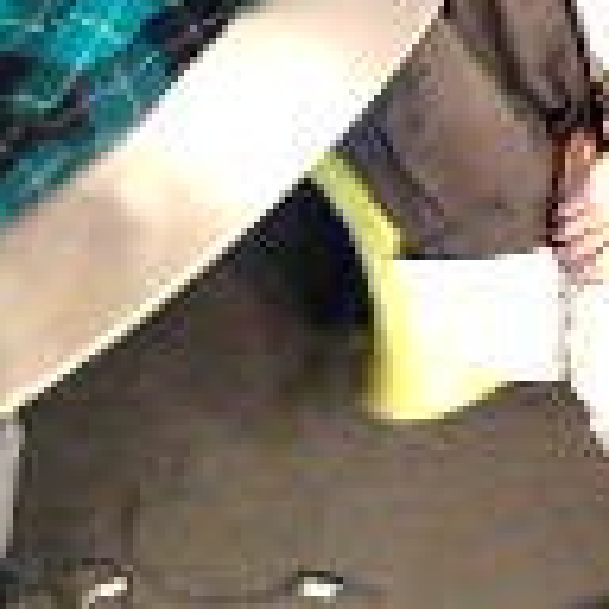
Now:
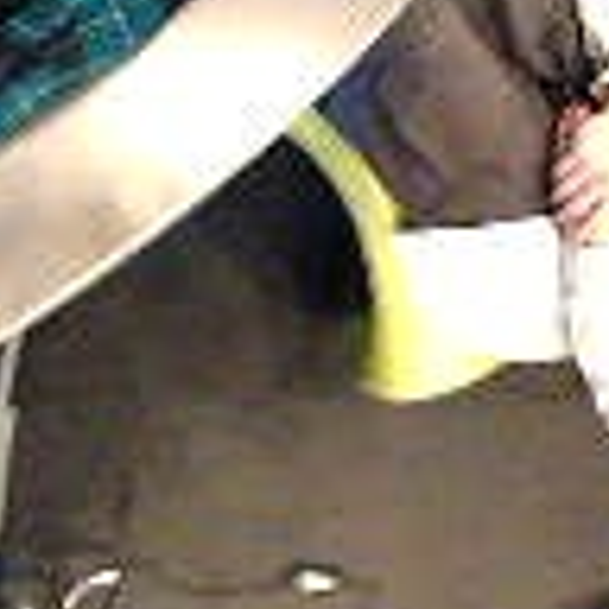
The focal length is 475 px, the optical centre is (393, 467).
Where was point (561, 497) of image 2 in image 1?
[561, 504]
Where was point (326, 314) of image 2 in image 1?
[329, 329]
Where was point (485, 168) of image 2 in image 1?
[487, 201]
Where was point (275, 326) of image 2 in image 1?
[278, 340]
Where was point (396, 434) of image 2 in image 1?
[397, 445]
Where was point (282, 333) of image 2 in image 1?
[284, 347]
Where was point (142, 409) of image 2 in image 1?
[148, 423]
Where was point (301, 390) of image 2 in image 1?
[304, 403]
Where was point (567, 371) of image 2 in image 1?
[565, 390]
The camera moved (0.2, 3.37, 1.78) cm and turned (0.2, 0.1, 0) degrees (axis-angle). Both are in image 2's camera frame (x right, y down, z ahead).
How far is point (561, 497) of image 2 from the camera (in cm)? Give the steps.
Match in image 1: (561, 504)
Lens distortion: small
With the camera's turn undone = (561, 504) rotated by (-0.2, -0.1, 0) degrees = (560, 506)
Disparity in y = 506 - 497 = 9 px, too small to triangulate
Depth by eye ≈ 178.6 cm
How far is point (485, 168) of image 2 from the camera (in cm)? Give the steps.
Match in image 1: (487, 201)
Lens distortion: too large to triangulate
Depth by eye ≈ 45.2 cm
